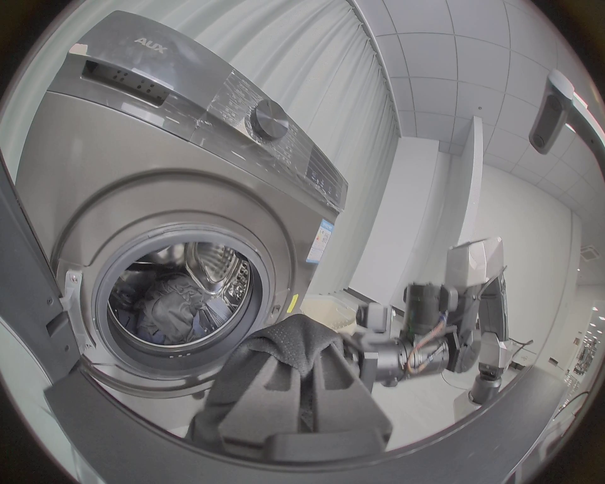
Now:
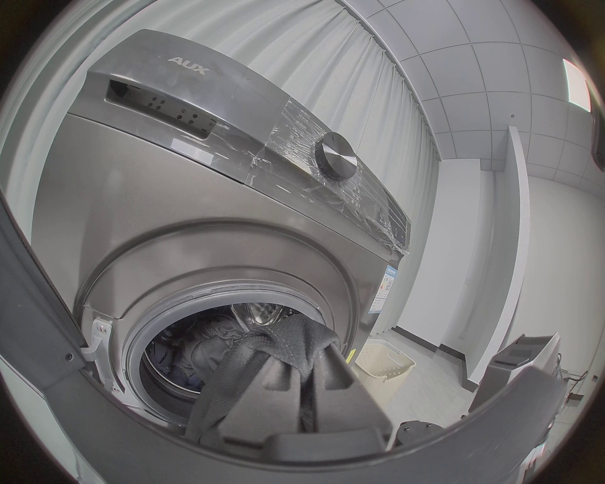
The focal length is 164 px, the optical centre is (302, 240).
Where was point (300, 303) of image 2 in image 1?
[240, 244]
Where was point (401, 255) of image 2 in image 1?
[336, 212]
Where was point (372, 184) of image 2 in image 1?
[306, 146]
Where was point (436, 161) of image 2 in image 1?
[395, 137]
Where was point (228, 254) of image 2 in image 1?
[177, 200]
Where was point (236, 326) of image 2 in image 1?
[191, 282]
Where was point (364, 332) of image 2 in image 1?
[303, 278]
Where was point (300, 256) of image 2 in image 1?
[238, 203]
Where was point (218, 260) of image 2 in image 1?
[169, 205]
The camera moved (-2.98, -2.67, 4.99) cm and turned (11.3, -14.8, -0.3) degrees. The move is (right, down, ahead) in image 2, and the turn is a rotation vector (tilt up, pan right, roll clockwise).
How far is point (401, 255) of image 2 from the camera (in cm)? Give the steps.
Match in image 1: (336, 212)
Lens distortion: too large to triangulate
Depth: about 34.1 cm
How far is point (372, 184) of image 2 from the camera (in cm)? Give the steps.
Match in image 1: (306, 146)
Lens distortion: too large to triangulate
Depth: about 24.6 cm
